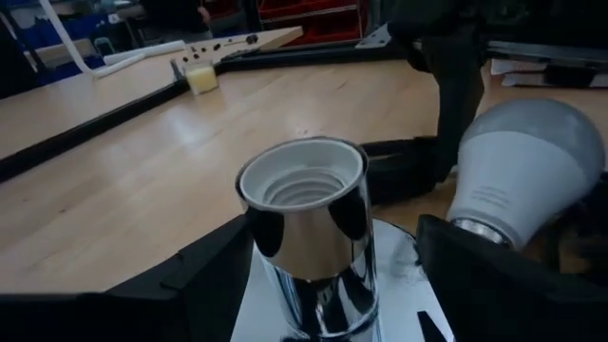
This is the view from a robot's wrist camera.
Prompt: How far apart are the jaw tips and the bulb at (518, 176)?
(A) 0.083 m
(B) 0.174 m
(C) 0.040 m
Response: (A)

